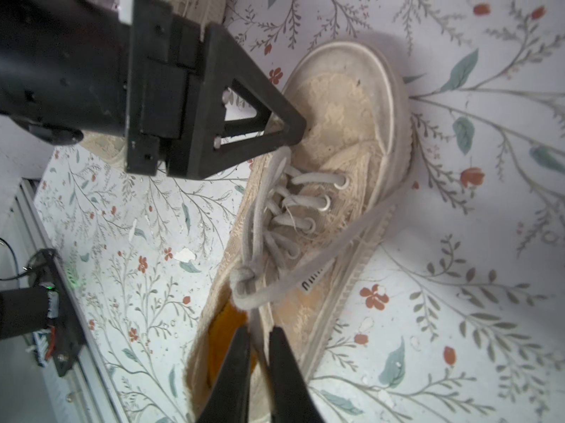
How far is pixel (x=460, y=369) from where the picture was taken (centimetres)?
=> Its depth is about 15.3 cm.
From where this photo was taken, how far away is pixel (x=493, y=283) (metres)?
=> Its depth is about 0.151 m.
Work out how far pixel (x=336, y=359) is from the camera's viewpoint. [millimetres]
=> The camera is 180 mm from pixel (x=336, y=359).
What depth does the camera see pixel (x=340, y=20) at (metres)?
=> 0.207 m.
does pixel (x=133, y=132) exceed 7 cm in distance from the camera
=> Yes
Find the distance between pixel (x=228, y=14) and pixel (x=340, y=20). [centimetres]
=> Estimated: 13.7 cm.
